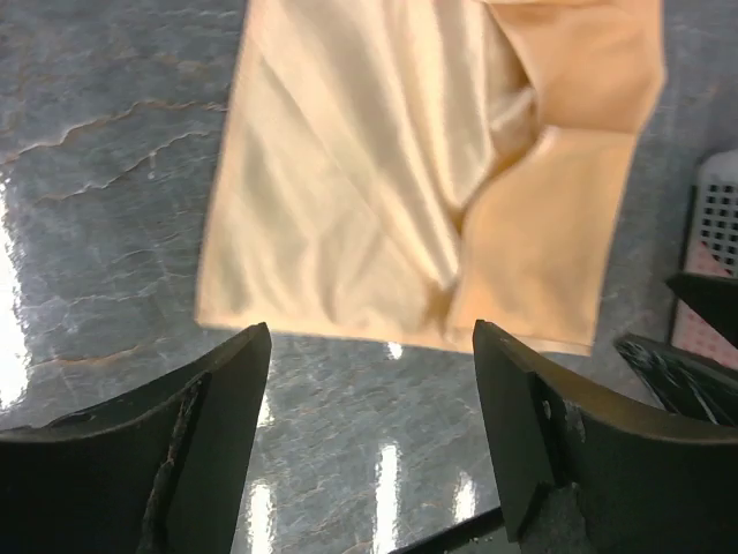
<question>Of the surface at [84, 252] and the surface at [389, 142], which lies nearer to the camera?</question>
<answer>The surface at [84, 252], it seems.</answer>
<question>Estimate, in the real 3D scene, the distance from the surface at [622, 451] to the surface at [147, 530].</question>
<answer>About 7.5 cm, straight-line.</answer>
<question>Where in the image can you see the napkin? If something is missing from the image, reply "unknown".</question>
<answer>[427, 173]</answer>
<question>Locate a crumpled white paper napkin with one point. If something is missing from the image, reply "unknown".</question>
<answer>unknown</answer>
